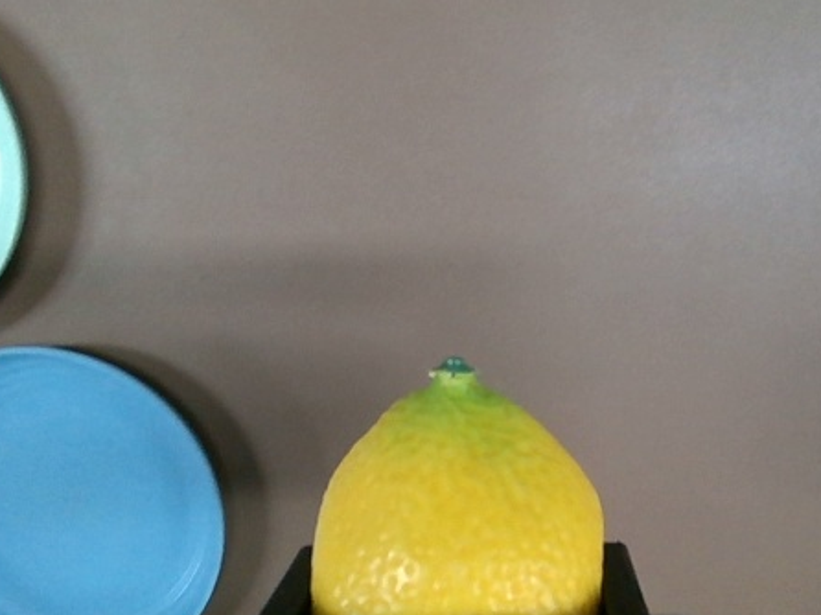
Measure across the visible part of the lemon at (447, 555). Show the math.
Actual span ~ 5.4 cm
Opposite edges: (313, 555), (601, 555)
Span in the image = 601 - 313 = 288 px
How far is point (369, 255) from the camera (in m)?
0.39
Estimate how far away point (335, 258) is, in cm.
39.1
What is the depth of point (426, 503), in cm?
12.5
